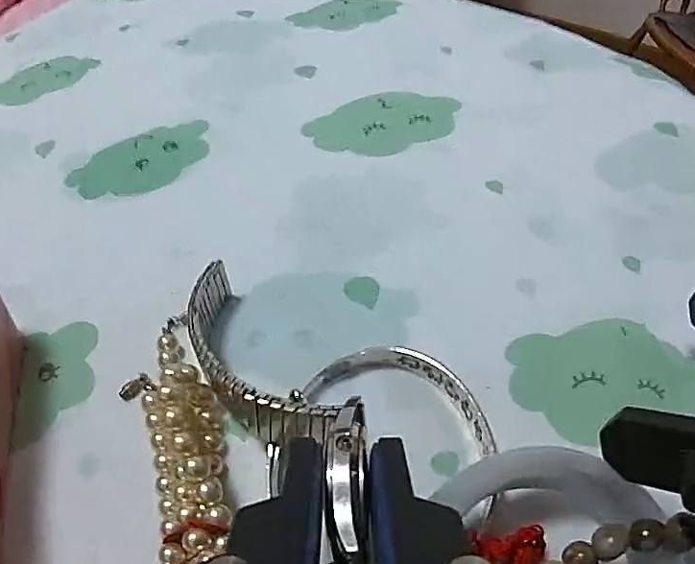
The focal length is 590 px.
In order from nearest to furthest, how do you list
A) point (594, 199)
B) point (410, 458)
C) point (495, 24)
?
point (410, 458) → point (594, 199) → point (495, 24)

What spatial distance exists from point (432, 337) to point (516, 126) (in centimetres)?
12.5

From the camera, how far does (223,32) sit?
318 millimetres

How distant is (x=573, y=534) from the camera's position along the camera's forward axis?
13.0 cm

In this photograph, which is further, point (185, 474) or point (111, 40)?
point (111, 40)

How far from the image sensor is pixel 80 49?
1.027 feet

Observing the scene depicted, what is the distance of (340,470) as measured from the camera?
113 millimetres

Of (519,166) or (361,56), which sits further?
(361,56)

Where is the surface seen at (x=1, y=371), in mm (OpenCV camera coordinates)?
(-102, 26, 152)

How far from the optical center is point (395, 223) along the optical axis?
210 mm

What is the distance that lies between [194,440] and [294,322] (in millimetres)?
50

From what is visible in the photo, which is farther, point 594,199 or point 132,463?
point 594,199

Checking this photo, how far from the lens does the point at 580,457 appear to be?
0.415 ft

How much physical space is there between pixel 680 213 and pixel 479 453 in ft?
0.449

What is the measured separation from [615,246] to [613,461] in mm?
104

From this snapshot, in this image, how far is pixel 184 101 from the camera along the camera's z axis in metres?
0.269

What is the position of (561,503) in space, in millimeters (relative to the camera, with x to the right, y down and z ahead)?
(55, 56, 136)

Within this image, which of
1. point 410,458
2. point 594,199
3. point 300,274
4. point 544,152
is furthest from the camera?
point 544,152

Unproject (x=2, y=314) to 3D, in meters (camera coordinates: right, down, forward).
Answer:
(-0.107, 0.009, 0.161)

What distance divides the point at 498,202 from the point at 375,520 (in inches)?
5.88

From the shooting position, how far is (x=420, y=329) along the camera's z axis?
0.581ft

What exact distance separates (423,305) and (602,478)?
3.12 inches

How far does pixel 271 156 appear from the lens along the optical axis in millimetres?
237
